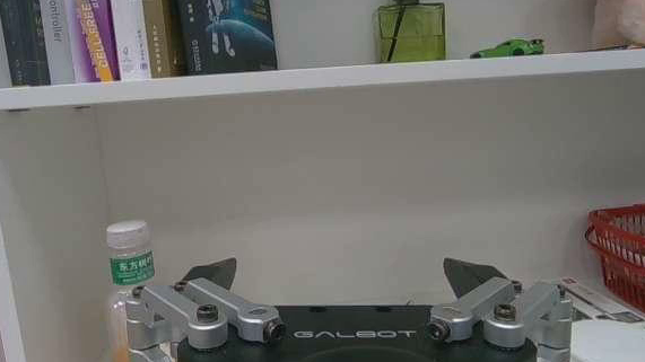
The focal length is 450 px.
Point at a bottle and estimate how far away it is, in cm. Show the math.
Position in the image: (410, 26)
Edge pixels: (377, 23), (445, 20)
Size in the image = √((445 − 377)² + (23 − 20)²) = 68 px
Physical size ≈ 9.2 cm
Depth = focal length × physical size / size in the image = 450 × 9.2 / 68 = 60.9 cm
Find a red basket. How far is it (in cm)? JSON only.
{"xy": [638, 263], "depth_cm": 57.8}
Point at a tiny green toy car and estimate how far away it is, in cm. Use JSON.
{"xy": [517, 46], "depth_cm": 44.4}
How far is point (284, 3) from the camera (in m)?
0.61
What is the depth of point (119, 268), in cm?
40.1
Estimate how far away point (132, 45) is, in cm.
43.9
